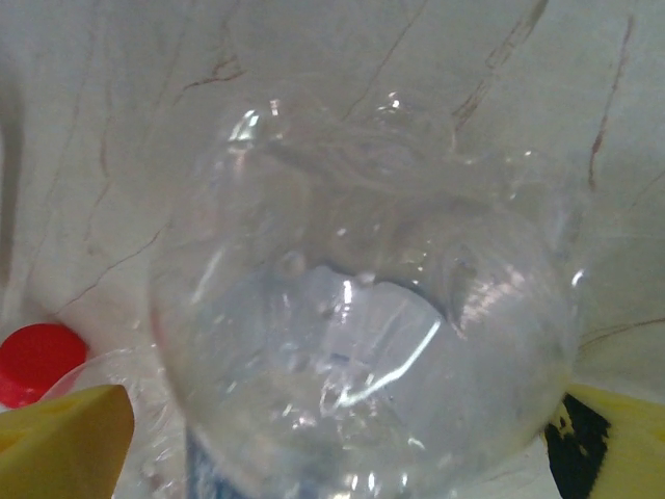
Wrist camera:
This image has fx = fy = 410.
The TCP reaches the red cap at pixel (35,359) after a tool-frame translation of 4.5 in to the left, 1.3 in down and 2.0 in forward.
